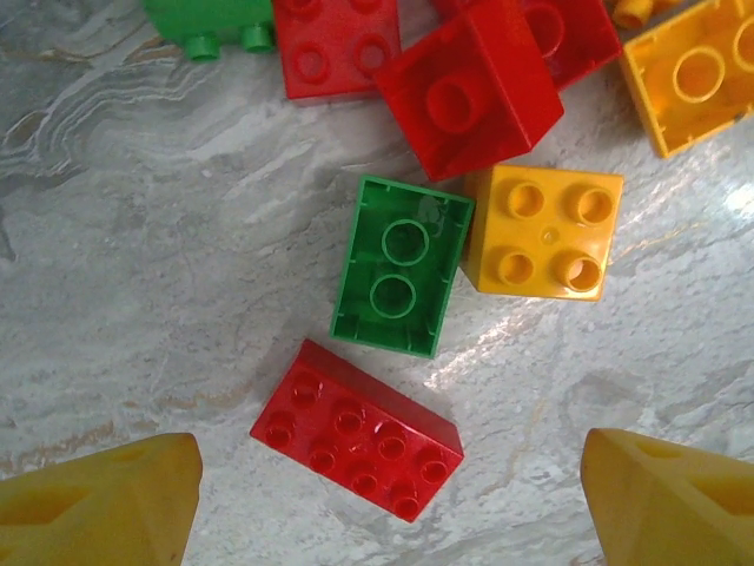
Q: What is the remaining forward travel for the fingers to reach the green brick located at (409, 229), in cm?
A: 6.0 cm.
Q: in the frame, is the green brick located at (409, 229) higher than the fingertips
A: Yep.
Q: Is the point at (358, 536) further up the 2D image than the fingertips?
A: Nope.
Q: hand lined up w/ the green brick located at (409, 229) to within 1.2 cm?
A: Nope.
